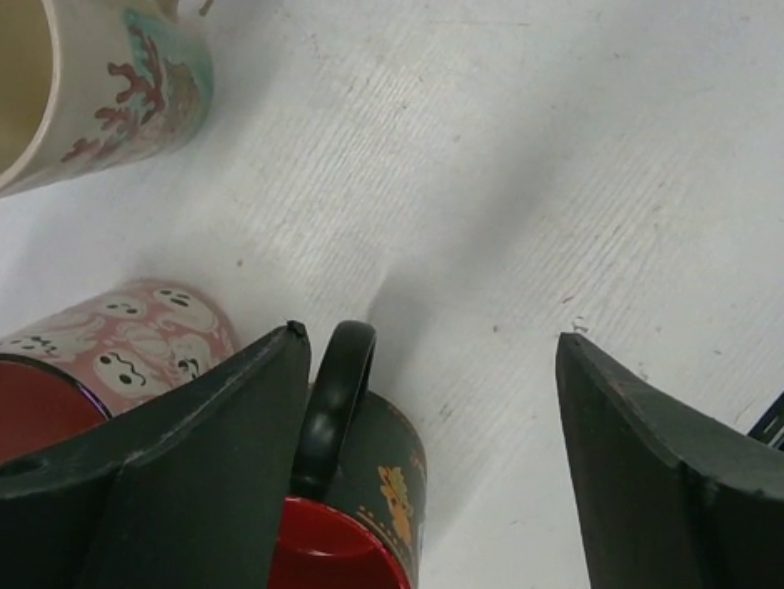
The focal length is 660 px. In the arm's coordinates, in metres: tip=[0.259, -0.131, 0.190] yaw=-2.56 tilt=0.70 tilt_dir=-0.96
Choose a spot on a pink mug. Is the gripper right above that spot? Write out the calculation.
Pink mug: pixel (125, 346)
Going straight down, the gripper lands at: (454, 236)
Offset right in the picture ≈ -0.125 m
Offset up in the picture ≈ -0.034 m
Picture right, in the arm's axes = (cos(yaw), sin(yaw)) = (cos(-2.56), sin(-2.56)) = (-0.836, -0.549)
Picture up, in the arm's axes = (-sin(yaw), cos(yaw)) = (0.549, -0.836)
Move = offset right × picture right + offset up × picture up = -0.125 × (-0.836, -0.549) + (-0.034) × (0.549, -0.836) = (0.086, 0.097) m
Goal = tip + move = (0.259, -0.131) + (0.086, 0.097) = (0.345, -0.034) m
Length of the move = √(0.086² + 0.097²) = 0.130 m
Lined up (within 0.02 m)? 0.130 ≥ 0.02, so no
